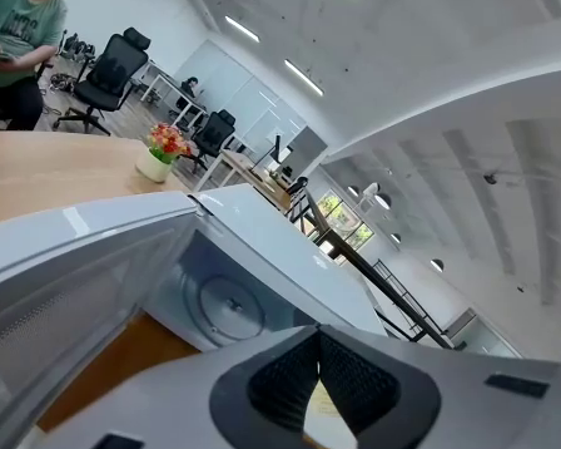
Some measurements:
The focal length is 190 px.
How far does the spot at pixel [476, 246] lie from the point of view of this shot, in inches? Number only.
123.2
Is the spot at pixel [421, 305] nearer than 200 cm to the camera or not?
No.
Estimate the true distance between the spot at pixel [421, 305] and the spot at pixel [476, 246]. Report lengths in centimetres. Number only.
237.0
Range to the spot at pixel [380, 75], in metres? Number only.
2.460
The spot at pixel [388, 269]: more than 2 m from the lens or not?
Yes.
